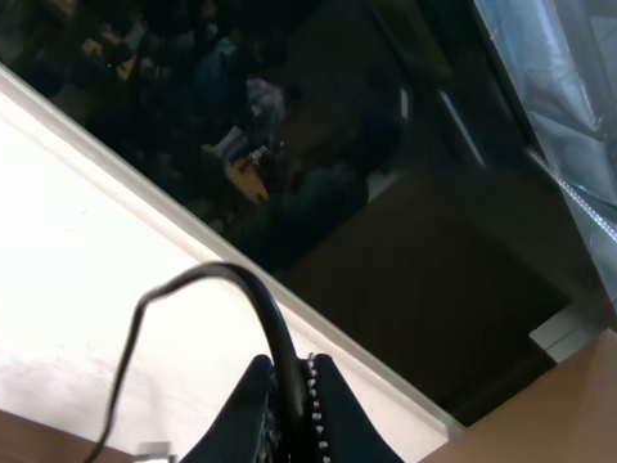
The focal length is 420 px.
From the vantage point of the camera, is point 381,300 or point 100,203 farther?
point 381,300

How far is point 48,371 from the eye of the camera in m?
0.545

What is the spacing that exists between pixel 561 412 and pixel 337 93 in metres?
0.761

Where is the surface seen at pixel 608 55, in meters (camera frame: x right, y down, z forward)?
(1.732, -1.015, 2.452)

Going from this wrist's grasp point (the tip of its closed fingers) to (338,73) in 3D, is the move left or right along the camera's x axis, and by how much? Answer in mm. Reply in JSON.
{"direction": "right", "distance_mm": 50}

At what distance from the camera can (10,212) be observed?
0.430 meters

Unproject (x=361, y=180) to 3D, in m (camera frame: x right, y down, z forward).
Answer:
(0.090, -0.087, 0.717)

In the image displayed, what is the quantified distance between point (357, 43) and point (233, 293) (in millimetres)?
414

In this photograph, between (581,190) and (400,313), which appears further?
(581,190)

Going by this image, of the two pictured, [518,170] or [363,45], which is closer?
[363,45]

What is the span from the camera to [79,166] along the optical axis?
0.430m

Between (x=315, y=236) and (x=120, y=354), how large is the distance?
0.356m

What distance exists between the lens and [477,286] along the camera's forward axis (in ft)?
2.825

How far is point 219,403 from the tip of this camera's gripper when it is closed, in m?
0.645

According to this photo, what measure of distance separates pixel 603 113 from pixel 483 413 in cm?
251.7

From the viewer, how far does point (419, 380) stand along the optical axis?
929 millimetres

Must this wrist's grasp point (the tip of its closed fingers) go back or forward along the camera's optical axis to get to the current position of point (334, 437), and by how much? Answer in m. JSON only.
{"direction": "back", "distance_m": 0.033}

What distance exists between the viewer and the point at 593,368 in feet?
2.806

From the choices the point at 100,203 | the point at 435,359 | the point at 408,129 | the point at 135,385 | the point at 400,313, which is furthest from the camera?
the point at 435,359

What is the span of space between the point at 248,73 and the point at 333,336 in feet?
1.442

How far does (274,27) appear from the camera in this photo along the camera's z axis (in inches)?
23.36

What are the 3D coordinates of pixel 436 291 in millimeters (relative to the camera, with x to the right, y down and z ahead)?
(253, 118, 837)

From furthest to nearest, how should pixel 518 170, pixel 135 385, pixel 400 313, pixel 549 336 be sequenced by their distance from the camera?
pixel 549 336 > pixel 400 313 > pixel 518 170 > pixel 135 385

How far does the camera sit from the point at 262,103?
64.3cm

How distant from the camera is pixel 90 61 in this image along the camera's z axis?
511mm

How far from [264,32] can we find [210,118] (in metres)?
0.148

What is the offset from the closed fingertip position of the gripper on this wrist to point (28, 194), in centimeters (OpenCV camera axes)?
(-29.1, -7.3, 33.2)
